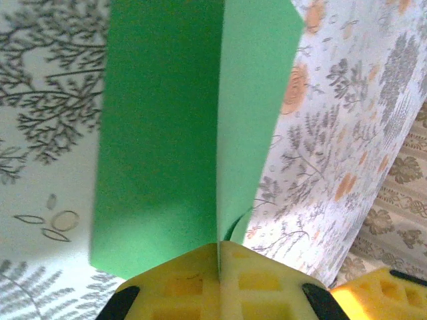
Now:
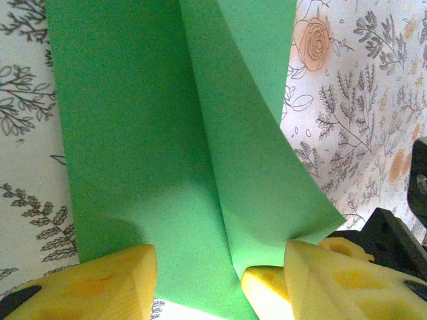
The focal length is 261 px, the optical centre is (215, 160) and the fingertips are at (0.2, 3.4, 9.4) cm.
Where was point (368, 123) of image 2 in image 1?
[325, 154]
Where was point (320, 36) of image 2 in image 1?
[297, 83]
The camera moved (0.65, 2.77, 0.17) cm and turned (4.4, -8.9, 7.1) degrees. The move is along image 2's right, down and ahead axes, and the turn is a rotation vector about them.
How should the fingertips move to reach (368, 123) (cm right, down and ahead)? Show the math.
Same point in image 1: (325, 154)
Lens distortion: small
With the camera's turn undone = (325, 154) rotated by (-4.4, 8.9, -7.1) degrees = (376, 157)
Parallax in y = 157 − 123 = 34 px
Pixels from centre = 157 − 160 = -3 px
Depth = (focal length × move down − pixels from centre × move ahead) ÷ parallax = (261 × 2.77 − (-3) × 0.17) ÷ 34 = (722.97 − (-0.51)) ÷ 34 = 723.48 ÷ 34 = 21.3 cm
Right of the camera = (x − centre x) × depth ÷ focal length = (368 − 215) × 21.3 ÷ 261 = 12.5 cm
Down from the camera = (y − centre y) × depth ÷ focal length = (123 − 160) × 21.3 ÷ 261 = -3.0 cm
Offset = (right, down, depth) − fingertips = (12.5, -3.0, 21.3) − (0.2, 3.4, 9.4) = (12.3, -6.4, 11.9) cm
If I closed now, would that point be between the fingertips? no
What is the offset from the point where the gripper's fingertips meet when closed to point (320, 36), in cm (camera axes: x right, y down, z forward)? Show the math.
Same point in image 1: (297, 83)
Lens distortion: small
With the camera's turn undone = (297, 83) rotated by (-4.4, 8.9, -7.1) degrees = (332, 88)
Parallax in y = 88 − 36 = 52 px
Pixels from centre = 88 − 160 = -72 px
Depth = (focal length × move down − pixels from centre × move ahead) ÷ parallax = (261 × 2.77 − (-72) × 0.17) ÷ 52 = (722.97 − (-12.24)) ÷ 52 = 735.21 ÷ 52 = 14.1 cm
Right of the camera = (x − centre x) × depth ÷ focal length = (320 − 215) × 14.1 ÷ 261 = 5.7 cm
Down from the camera = (y − centre y) × depth ÷ focal length = (36 − 160) × 14.1 ÷ 261 = -6.7 cm
Offset = (right, down, depth) − fingertips = (5.7, -6.7, 14.1) − (0.2, 3.4, 9.4) = (5.5, -10.1, 4.7) cm
If I closed now, would that point be between the fingertips? no
